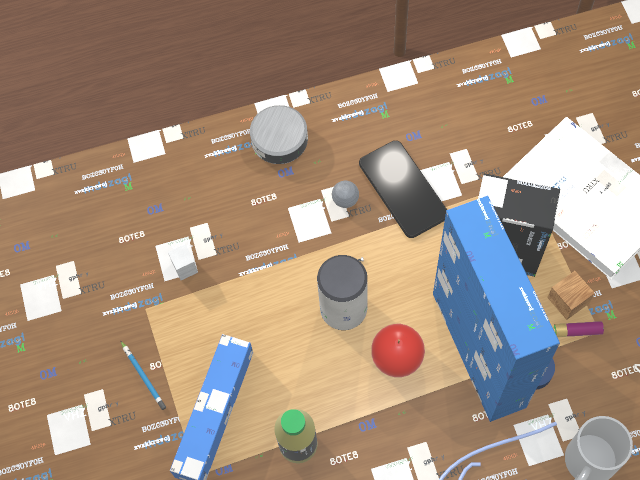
[request] What's the depth to the can seen at (279, 134)? Tell me briefly.
[reply] Approximately 5.4ft.
[request] does the block seen at (183, 262) exceed 9.4ft in distance from the camera
Reply YES or NO.
[reply] NO
[request] How far does the camera sit from the spot at (593, 182)? Answer in a sentence.
[reply] The depth is 5.2ft.
